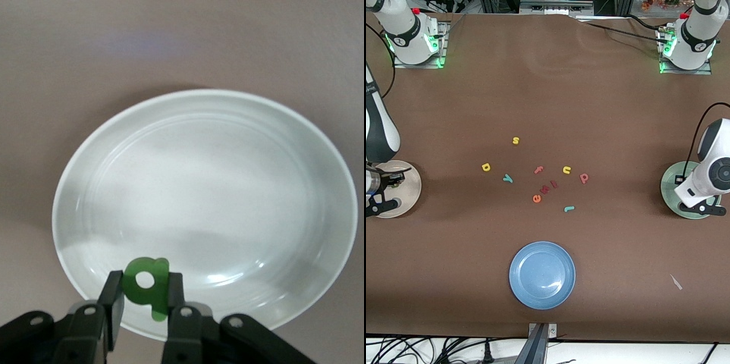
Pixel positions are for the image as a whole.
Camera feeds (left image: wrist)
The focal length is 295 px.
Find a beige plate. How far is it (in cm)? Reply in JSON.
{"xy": [225, 189], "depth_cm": 20.2}
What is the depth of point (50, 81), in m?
0.18
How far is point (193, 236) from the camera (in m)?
0.22
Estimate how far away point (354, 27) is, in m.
0.16
